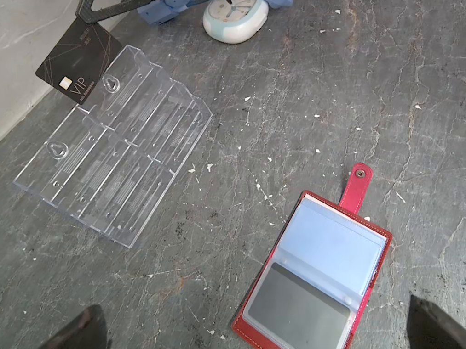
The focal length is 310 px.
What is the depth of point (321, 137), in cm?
39.9
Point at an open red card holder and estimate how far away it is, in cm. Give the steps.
Position in the image: (316, 269)
Edge pixels: (273, 248), (369, 296)
Size in pixels = √((369 - 273)² + (296 - 248)²) = 107 px
Actual size ≈ 10.5 cm
Distance = focal length × actual size / size in pixels = 310 × 10.5 / 107 = 30.4 cm
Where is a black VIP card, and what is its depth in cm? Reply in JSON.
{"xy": [79, 67], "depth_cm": 34.9}
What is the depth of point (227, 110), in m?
0.449
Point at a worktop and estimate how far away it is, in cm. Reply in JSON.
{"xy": [417, 87], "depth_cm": 40.7}
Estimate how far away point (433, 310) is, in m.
0.083
